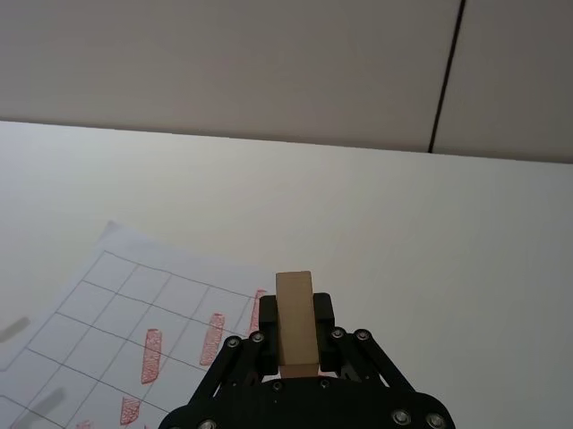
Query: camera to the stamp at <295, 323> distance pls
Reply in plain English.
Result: 16.1 centimeters.
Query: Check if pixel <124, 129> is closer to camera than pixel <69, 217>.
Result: No.
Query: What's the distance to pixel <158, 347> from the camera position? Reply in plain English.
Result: I'd estimate 27.3 centimeters.
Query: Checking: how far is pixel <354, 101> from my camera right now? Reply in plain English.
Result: Pixel <354, 101> sits about 37.4 centimeters away.
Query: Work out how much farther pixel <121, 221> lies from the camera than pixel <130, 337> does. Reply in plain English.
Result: 8.4 centimeters.
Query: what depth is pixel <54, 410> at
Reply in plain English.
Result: Depth: 24.8 centimeters.
